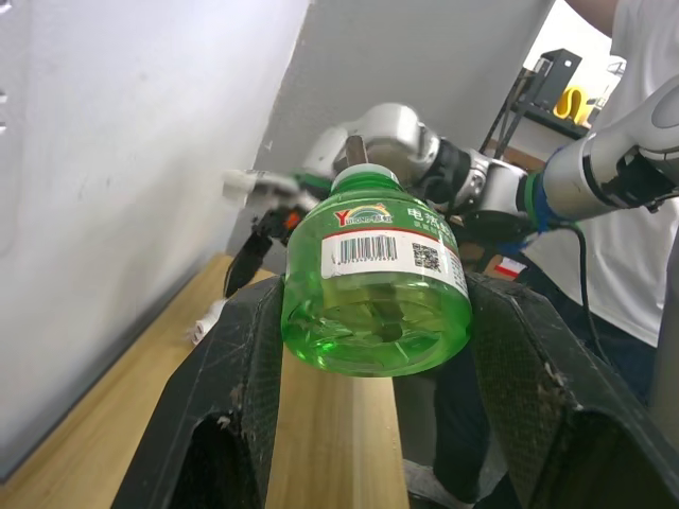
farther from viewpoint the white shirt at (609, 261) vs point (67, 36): white shirt at (609, 261)
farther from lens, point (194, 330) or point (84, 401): point (194, 330)
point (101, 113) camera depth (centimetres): 24
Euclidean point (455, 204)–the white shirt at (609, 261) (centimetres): 58
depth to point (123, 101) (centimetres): 25
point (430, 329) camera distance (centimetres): 9
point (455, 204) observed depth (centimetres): 37
